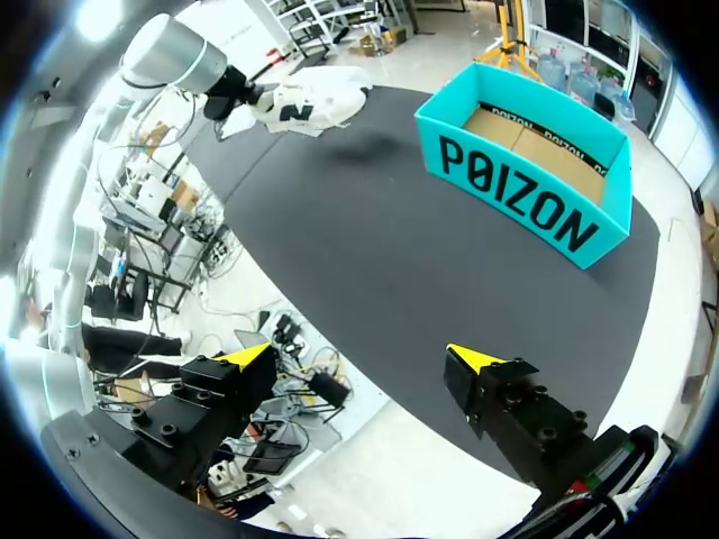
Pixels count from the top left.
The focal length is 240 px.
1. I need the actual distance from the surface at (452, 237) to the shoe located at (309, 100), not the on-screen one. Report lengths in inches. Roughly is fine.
approximately 16 in
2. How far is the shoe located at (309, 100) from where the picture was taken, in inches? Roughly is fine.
approximately 16 in
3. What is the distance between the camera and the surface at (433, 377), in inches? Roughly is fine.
approximately 14 in
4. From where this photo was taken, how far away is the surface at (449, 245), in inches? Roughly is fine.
approximately 17 in
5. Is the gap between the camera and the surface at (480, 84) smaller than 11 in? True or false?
false
